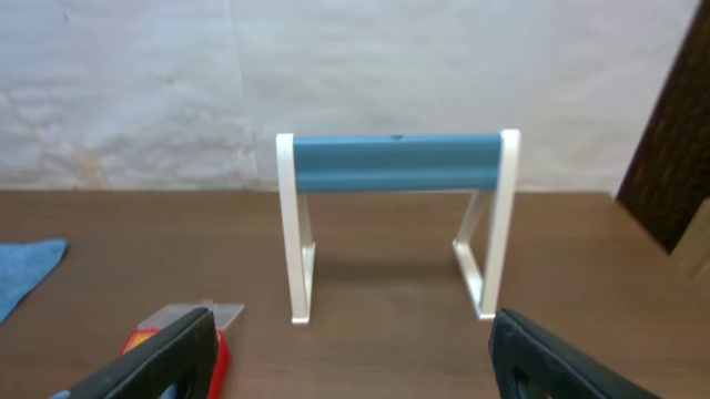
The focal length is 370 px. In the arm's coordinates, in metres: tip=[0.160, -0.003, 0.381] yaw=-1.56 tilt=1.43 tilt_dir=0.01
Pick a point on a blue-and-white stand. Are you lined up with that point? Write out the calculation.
Blue-and-white stand: pixel (395, 164)
Where the gripper would land, going straight down: below the image
Error right in the image ≈ 0.045 m
Error up in the image ≈ 0.333 m
Image right, in the arm's axes = (cos(yaw), sin(yaw)) = (cos(-1.56), sin(-1.56)) = (0.011, -1.000)
Image up, in the arm's axes = (-sin(yaw), cos(yaw)) = (1.000, 0.011)
Move = error right · image right + error up · image up = 0.045 · (0.011, -1.000) + 0.333 · (1.000, 0.011) = (0.333, -0.041) m
New position = tip + move = (0.160, -0.003) + (0.333, -0.041) = (0.493, -0.044) m
Distance to move = √(0.333² + (-0.041)²) = 0.336 m
Lined up (within 0.02 m)? 0.336 ≥ 0.02, so no
